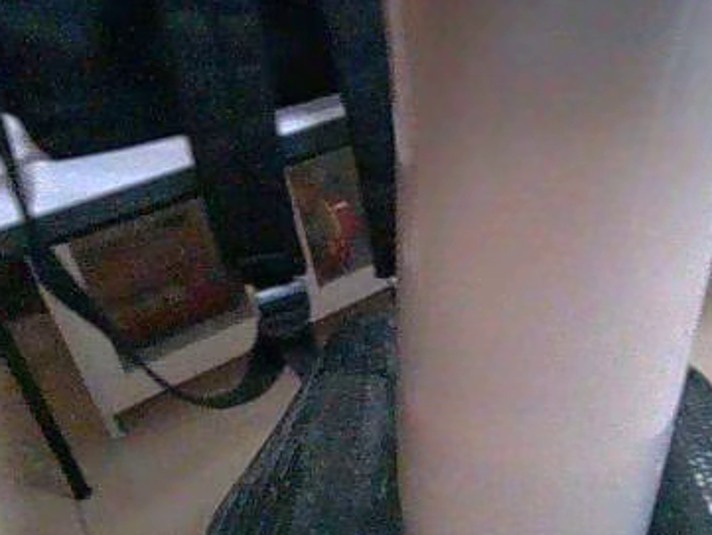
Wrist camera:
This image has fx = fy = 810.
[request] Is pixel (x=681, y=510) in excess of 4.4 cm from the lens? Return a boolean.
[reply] True
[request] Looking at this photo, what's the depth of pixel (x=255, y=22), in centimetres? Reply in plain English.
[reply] About 35.8 cm from the camera.
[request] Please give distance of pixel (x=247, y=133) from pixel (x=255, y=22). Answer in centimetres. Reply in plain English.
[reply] About 5.1 cm, straight-line.
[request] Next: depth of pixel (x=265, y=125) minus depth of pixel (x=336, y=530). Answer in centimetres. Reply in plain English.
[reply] About 32.2 cm.
